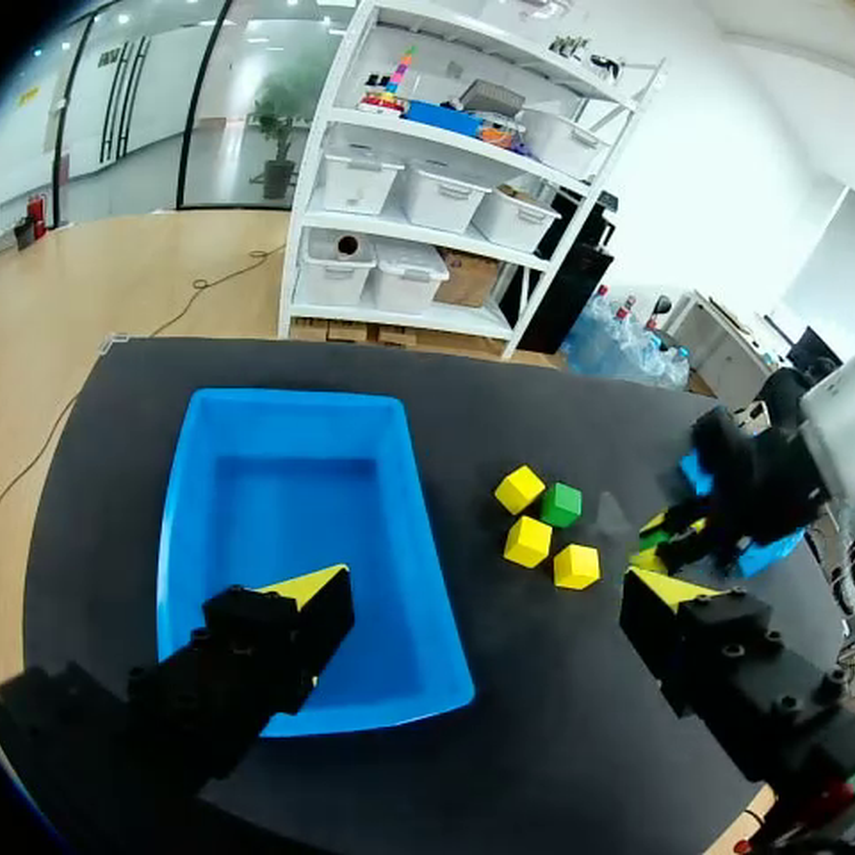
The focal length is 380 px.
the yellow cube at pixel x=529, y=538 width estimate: 4 centimetres.
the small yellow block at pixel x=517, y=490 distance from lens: 34 centimetres.
